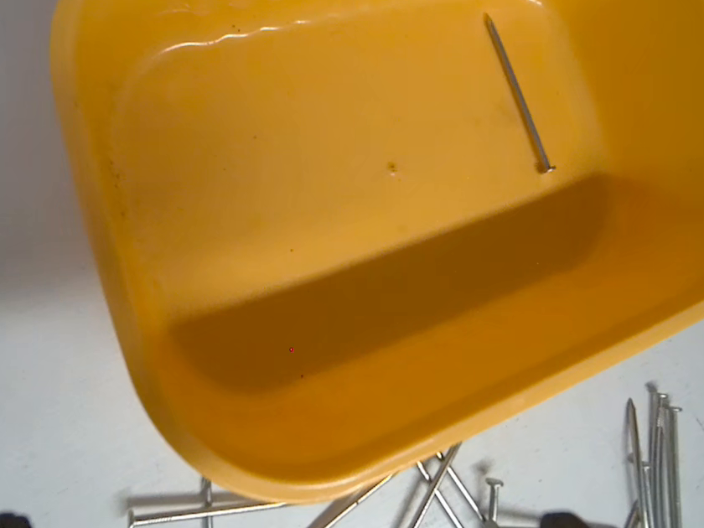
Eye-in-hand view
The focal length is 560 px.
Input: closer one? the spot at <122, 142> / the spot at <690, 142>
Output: the spot at <122, 142>
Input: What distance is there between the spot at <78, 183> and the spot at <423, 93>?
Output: about 160 millimeters
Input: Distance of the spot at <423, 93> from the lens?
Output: about 248 millimeters
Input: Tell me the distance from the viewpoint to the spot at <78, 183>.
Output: about 134 millimeters
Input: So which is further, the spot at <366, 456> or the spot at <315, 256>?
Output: the spot at <315, 256>
